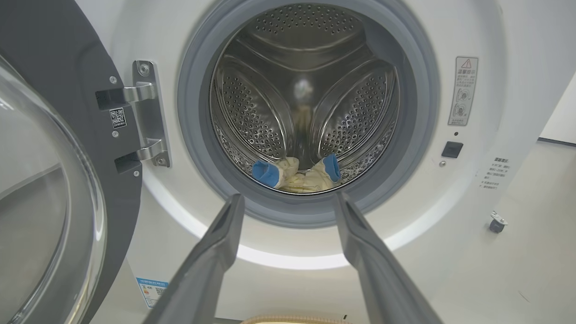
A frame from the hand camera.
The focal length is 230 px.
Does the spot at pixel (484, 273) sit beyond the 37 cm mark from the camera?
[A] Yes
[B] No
A
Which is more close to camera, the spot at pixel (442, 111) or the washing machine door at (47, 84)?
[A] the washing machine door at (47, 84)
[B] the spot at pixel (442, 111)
A
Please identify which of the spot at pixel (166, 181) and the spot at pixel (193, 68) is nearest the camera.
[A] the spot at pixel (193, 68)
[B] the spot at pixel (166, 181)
A
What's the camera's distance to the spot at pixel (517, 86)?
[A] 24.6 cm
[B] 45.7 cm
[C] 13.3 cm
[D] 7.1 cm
A
